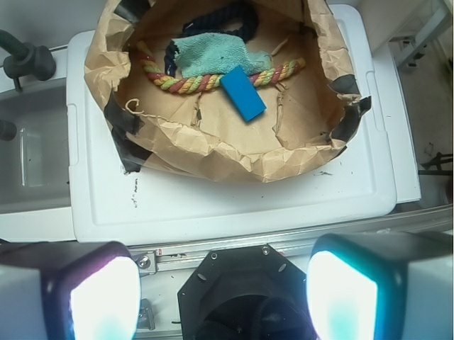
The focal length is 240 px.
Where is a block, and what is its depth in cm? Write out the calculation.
Pixel: (242, 93)
Opposite edges: (229, 72), (257, 116)
Size in the image = √((257 − 229)² + (116 − 72)²) = 52 px
True size ≈ 6.4 cm
Distance from the camera = focal length × true size / size in the image = 240 × 6.4 / 52 = 29.5 cm
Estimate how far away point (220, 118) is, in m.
0.30
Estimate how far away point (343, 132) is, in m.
0.19
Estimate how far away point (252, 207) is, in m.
0.29
